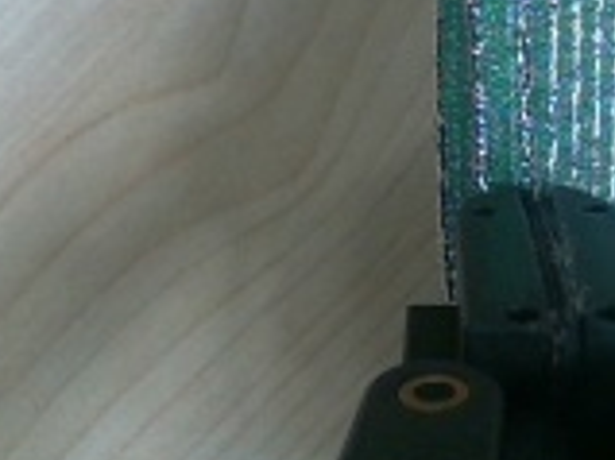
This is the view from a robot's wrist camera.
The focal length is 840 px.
Question: Can you tell if the surface at (380, 28) is closer to the camera than the surface at (408, 388)? Return a boolean.
Answer: False

Question: Estimate the camera's range to the surface at (481, 392). (in metres)
Answer: 0.073m

Question: From this vantage point, how far off is the surface at (307, 110)? (in metres)
Answer: 0.174m

Question: At what distance from the camera does the surface at (218, 322) appear? (in metres)
Answer: 0.181m

Question: Work out how far the surface at (292, 137) is from the surface at (589, 245). (in metres)
Answer: 0.090m

